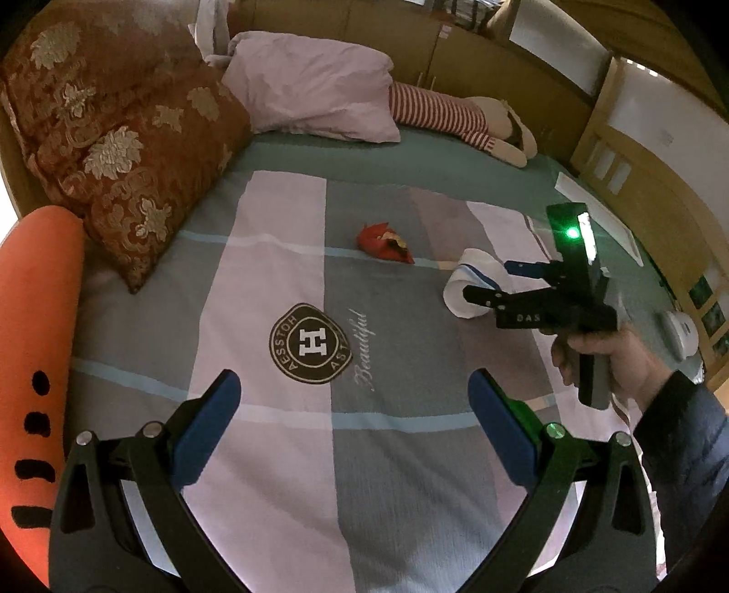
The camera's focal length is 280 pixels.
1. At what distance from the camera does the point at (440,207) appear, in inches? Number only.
19
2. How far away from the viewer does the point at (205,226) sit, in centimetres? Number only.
34
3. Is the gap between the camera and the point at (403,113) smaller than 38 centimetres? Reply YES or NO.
NO
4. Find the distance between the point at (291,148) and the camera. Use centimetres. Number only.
53
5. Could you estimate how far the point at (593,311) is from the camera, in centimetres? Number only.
17
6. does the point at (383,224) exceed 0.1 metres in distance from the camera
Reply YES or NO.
YES
